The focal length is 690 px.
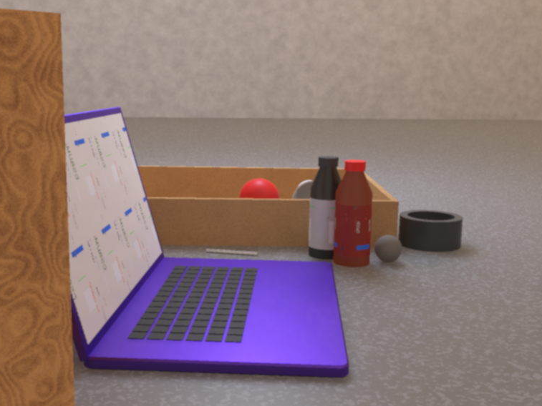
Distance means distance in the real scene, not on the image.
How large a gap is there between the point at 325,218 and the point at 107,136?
1.127 feet

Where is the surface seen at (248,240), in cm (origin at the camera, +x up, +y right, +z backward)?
(-6.0, -3.5, -109.3)

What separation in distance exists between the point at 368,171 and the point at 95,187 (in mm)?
1355

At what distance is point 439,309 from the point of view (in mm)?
806

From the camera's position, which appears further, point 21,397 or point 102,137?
point 102,137

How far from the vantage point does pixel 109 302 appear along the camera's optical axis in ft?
2.320

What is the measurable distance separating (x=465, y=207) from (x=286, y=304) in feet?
2.612

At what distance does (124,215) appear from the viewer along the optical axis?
0.834 metres

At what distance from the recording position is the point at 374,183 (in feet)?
4.181

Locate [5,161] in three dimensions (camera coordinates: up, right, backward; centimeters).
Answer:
(2.8, -17.7, -45.6)

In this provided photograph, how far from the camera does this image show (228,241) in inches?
43.01

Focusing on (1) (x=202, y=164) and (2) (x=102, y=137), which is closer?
(2) (x=102, y=137)

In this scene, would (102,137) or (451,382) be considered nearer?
(451,382)

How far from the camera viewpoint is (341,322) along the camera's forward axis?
72.3 cm

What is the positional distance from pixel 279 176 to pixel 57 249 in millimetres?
997

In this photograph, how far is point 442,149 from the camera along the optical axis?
2.690m

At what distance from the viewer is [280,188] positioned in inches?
58.04
